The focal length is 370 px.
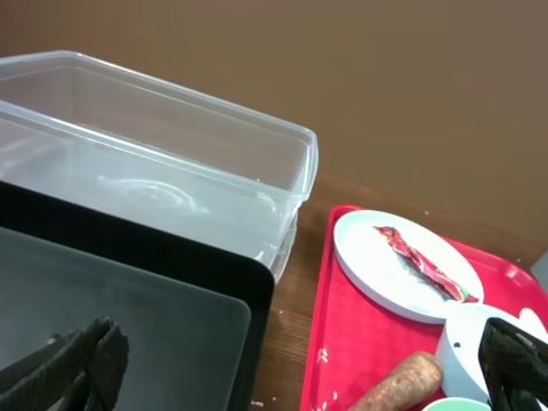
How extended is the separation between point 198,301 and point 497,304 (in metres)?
0.356

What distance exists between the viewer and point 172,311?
30.1cm

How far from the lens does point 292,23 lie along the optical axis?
0.528m

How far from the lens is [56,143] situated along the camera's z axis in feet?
1.042

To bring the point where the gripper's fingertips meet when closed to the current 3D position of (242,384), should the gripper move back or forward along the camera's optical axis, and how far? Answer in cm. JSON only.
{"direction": "forward", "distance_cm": 16.3}

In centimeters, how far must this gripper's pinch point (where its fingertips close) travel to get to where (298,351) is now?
22.5

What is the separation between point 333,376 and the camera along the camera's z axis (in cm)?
29.0

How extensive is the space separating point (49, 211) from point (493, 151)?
0.593m

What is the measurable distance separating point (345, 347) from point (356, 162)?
359 millimetres

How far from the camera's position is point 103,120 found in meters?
0.488

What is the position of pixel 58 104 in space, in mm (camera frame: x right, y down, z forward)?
(-256, -121, 462)

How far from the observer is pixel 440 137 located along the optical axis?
0.565m

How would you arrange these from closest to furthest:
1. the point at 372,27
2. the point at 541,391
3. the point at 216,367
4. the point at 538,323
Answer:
the point at 541,391, the point at 216,367, the point at 538,323, the point at 372,27

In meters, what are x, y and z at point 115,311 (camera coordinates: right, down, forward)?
(-0.118, 0.080, 0.288)

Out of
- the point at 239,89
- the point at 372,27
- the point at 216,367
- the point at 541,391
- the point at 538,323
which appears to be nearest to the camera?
the point at 541,391

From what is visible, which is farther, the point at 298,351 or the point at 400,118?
the point at 400,118

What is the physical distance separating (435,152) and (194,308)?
1.492 feet

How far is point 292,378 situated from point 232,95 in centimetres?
44.4

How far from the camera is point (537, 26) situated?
472 millimetres

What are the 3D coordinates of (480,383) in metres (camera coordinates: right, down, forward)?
(0.150, 0.129, 0.255)

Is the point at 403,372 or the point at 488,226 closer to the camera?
the point at 403,372

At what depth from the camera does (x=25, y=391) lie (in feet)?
0.220

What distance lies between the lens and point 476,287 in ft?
1.345

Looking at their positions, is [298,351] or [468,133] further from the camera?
[468,133]

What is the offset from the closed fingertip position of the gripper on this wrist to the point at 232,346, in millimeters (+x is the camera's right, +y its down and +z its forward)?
(-38, 74, 193)

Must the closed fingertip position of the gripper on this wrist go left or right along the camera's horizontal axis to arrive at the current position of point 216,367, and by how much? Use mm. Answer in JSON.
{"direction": "left", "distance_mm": 48}

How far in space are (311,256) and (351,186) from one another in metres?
0.216
